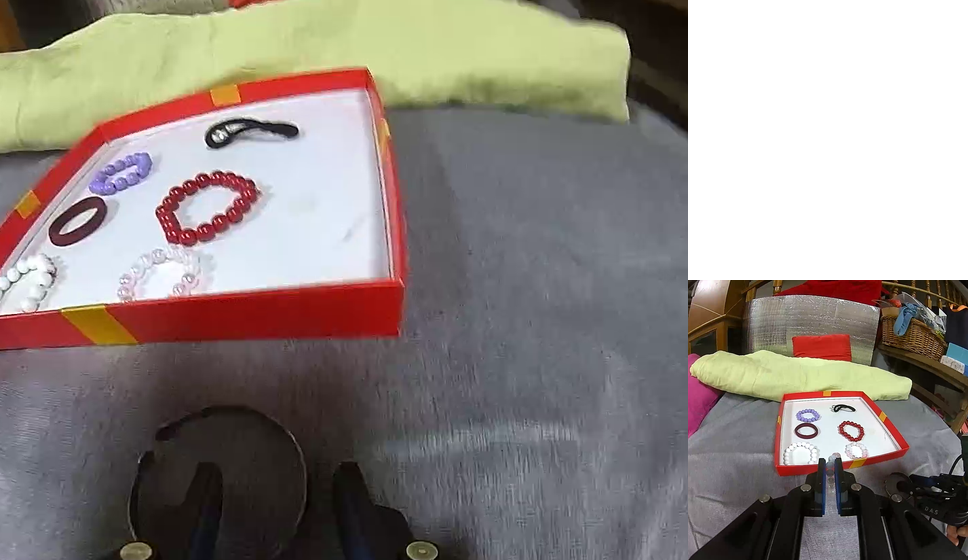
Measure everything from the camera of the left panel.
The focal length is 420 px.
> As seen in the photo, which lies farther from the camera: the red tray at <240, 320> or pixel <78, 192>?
Pixel <78, 192>.
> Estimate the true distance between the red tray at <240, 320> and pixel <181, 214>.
110 millimeters.
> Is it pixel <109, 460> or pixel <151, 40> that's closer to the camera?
Pixel <109, 460>.
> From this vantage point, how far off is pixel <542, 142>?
299 millimeters.
